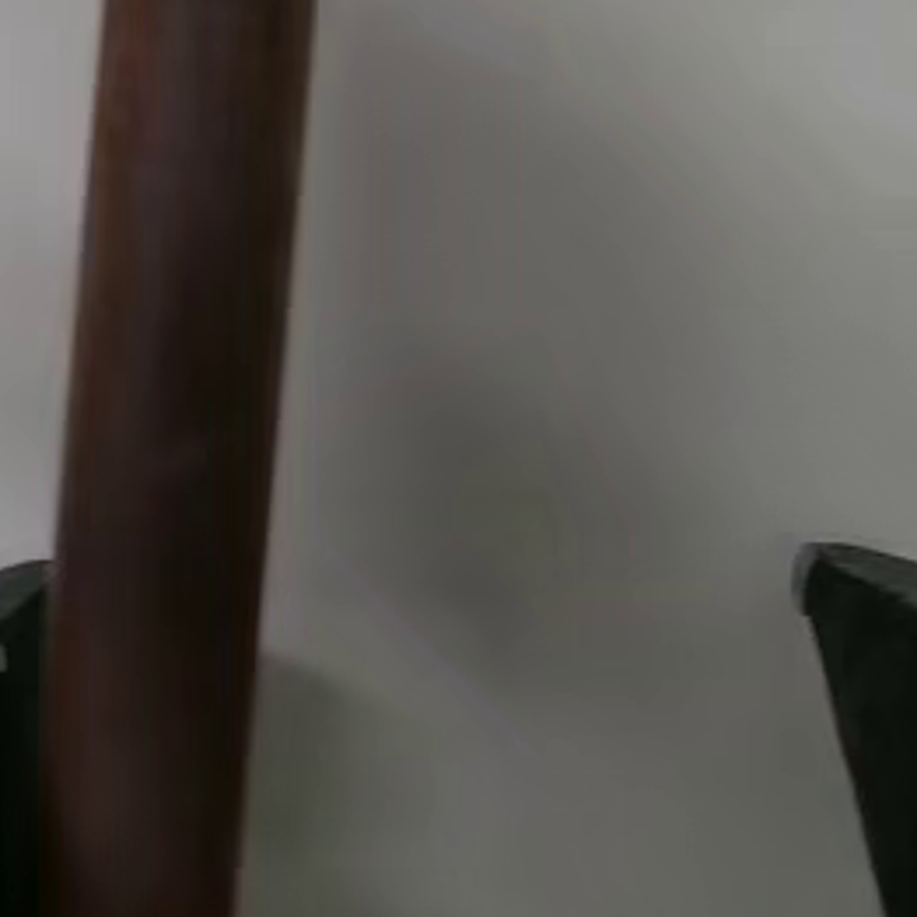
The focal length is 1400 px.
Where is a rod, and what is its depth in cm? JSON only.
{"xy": [190, 341], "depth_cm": 7.3}
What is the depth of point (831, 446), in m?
0.11
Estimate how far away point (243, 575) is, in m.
0.07
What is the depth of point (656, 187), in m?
0.11
